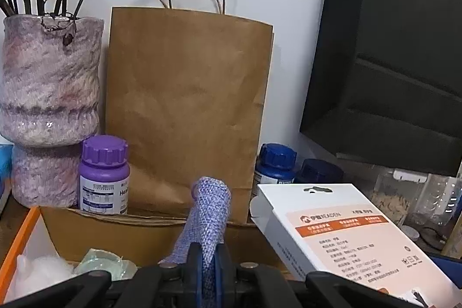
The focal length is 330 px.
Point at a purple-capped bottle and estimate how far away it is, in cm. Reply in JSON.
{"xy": [103, 193], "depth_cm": 35.0}
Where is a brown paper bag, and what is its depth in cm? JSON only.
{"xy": [188, 75], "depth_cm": 36.7}
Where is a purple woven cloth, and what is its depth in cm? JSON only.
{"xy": [205, 226], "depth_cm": 15.3}
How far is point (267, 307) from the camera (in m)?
0.07
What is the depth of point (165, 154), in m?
0.40
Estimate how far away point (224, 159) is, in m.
0.40
